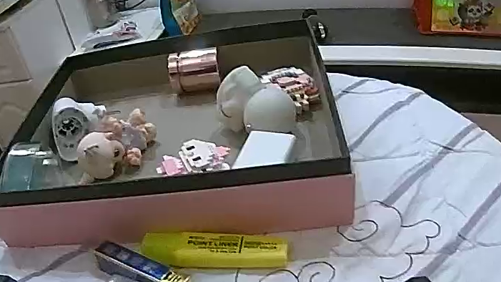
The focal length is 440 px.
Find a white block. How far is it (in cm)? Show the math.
Position in the image: (267, 150)
Endpoints: (241, 149), (293, 149)
Size in the image = 293 - 241 = 52 px
Actual size ≈ 4.0 cm
Depth = focal length * actual size / size in the image = 440 * 4.0 / 52 = 33.8 cm
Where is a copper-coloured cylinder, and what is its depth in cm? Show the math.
Position in the image: (192, 70)
Endpoints: (168, 74), (218, 68)
Size in the image = sqrt((218 - 168)^2 + (74 - 68)^2) = 50 px
Actual size ≈ 5.1 cm
Depth = focal length * actual size / size in the image = 440 * 5.1 / 50 = 44.9 cm
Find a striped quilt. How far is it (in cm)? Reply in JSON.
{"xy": [430, 181], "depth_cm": 30.3}
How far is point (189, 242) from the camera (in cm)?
29.7
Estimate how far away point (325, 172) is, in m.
0.270
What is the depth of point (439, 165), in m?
0.312
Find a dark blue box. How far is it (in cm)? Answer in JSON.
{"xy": [144, 270], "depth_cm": 28.0}
